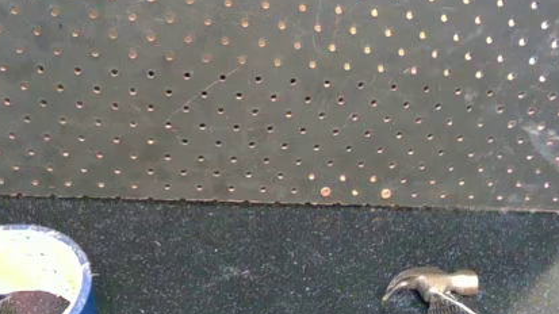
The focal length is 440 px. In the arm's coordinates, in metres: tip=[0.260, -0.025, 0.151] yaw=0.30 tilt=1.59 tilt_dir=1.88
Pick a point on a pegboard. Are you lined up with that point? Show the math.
Pegboard: at (228, 54)
Spot straight below the gripper: below the picture
Error right in the picture ~ -0.012 m
Error up in the picture ~ 0.229 m
Picture right, in the arm's axes = (cos(yaw), sin(yaw)) = (cos(0.30), sin(0.30)) = (0.955, 0.296)
Picture up, in the arm's axes = (-sin(yaw), cos(yaw)) = (-0.296, 0.955)
Move = error right * picture right + error up * picture up = -0.012 * (0.955, 0.296) + 0.229 * (-0.296, 0.955) = (-0.079, 0.215) m
Goal = tip + move = (0.260, -0.025) + (-0.079, 0.215) = (0.181, 0.190) m
Length of the move = sqrt((-0.079)**2 + 0.215**2) = 0.229 m
Lined up (within 0.02 m)? 0.229 >= 0.02, so no
